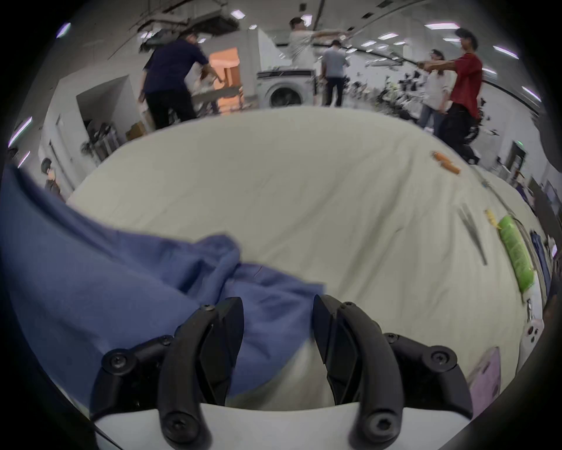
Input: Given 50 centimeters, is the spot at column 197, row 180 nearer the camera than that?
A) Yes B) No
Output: A
